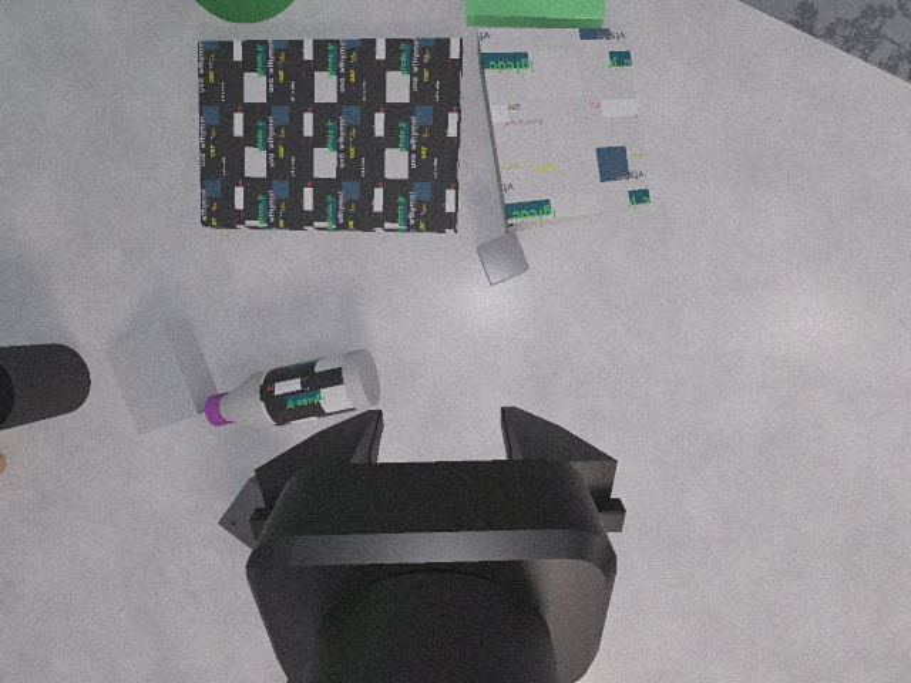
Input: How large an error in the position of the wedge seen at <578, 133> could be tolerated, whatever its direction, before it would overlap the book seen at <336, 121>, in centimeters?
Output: 1.4
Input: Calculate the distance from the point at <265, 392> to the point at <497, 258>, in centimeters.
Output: 23.3
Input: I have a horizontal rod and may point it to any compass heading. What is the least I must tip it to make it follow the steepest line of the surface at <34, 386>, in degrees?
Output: 89
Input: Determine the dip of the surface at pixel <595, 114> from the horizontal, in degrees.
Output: 18
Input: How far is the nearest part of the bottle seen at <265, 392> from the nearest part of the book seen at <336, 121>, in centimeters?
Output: 11.2
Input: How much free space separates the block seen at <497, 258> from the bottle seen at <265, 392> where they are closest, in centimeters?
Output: 13.0
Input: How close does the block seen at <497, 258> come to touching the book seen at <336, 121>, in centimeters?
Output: 2.6
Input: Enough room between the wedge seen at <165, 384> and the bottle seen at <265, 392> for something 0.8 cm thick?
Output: yes
